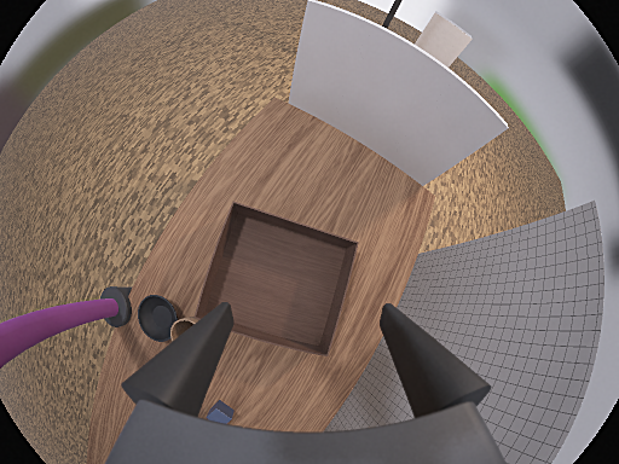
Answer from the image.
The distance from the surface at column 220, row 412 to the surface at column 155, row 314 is 23.6 centimeters.
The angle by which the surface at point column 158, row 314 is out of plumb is 88 deg.
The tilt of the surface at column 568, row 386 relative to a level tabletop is 90 deg.
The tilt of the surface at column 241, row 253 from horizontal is 0 deg.
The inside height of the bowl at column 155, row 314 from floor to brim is 2.5 centimeters.
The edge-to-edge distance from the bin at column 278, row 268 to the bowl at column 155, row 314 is 4.9 centimeters.
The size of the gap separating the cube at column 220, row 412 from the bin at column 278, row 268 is 18.2 centimeters.
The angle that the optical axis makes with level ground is 73 deg.
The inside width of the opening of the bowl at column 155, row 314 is 8.8 centimeters.
